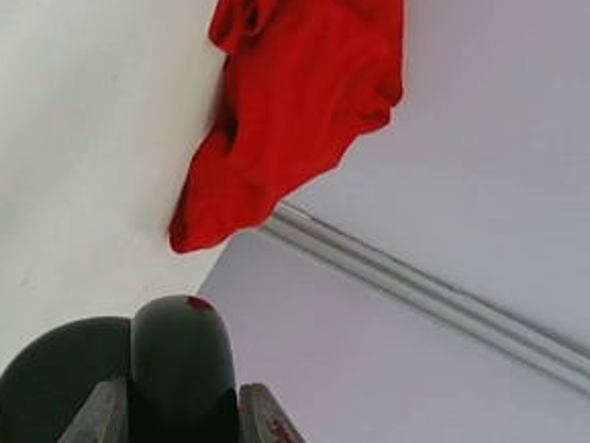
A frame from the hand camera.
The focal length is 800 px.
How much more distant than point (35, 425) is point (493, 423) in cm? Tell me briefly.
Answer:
Something like 69.7 cm.
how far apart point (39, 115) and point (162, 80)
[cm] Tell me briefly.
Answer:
About 12.4 cm apart.
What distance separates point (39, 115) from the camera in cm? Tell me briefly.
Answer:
31.7 cm from the camera.
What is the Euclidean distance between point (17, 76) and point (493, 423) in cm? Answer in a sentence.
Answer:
My estimate is 68.7 cm.
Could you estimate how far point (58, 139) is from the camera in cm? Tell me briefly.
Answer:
About 34.3 cm from the camera.
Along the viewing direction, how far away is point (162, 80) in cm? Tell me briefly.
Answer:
Estimated at 43.3 cm.
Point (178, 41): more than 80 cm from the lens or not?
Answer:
nope
